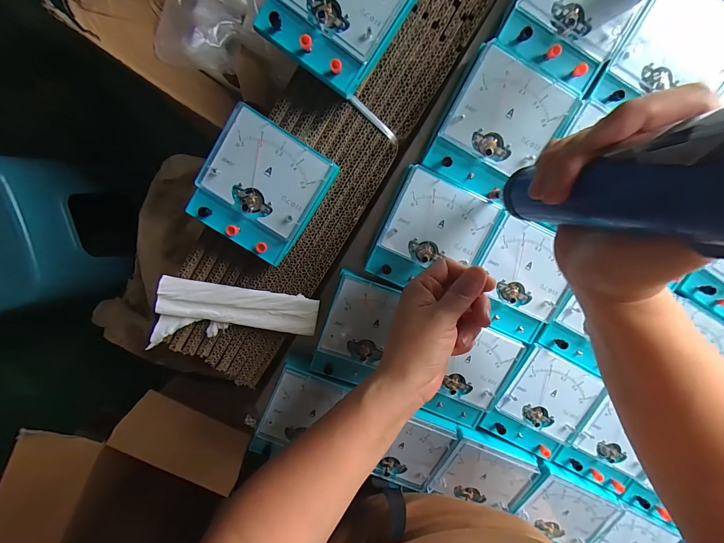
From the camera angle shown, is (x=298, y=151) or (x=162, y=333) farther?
(x=162, y=333)

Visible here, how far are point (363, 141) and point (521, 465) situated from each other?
1.266 ft

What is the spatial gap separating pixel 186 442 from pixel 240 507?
442 millimetres

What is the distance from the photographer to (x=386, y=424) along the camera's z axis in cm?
24.9

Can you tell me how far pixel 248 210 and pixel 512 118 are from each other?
256 mm

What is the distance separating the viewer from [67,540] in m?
0.650

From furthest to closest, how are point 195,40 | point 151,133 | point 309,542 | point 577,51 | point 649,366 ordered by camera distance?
1. point 151,133
2. point 195,40
3. point 577,51
4. point 309,542
5. point 649,366

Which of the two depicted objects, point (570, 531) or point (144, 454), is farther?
point (144, 454)

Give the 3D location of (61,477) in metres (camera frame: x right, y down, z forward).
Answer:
(-0.632, 0.433, 0.669)

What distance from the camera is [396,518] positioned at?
31.1cm

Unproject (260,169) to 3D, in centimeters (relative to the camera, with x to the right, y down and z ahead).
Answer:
(-9.3, -9.3, 29.2)

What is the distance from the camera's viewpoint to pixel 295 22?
0.275 m

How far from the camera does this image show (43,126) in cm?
75.8

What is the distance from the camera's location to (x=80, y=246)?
31.16 inches

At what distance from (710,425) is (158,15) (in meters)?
1.030

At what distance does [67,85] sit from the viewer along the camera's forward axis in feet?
2.794

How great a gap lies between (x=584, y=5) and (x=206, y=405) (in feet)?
2.779

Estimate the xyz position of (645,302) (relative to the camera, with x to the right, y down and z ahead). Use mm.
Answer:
(167, 19, 188)

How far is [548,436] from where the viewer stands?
0.359 m

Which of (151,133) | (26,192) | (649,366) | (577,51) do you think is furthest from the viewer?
(151,133)

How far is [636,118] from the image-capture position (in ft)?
0.482

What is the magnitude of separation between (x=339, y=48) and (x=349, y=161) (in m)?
0.094

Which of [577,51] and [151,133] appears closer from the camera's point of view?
[577,51]
